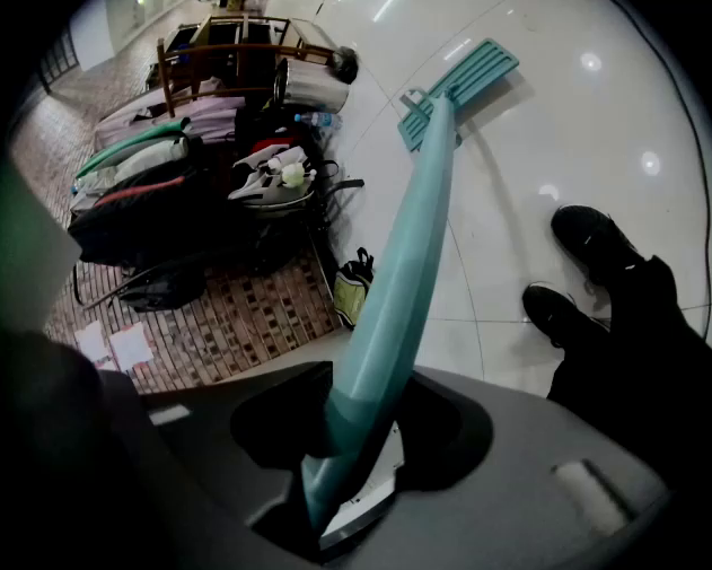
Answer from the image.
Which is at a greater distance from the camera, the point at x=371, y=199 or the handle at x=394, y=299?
The point at x=371, y=199
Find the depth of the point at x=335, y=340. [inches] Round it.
33 inches
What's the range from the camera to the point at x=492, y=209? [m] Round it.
0.31 metres
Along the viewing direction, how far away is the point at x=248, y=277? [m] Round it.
0.81 metres
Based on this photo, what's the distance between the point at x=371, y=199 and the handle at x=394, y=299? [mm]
646 millimetres
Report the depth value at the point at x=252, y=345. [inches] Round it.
31 inches
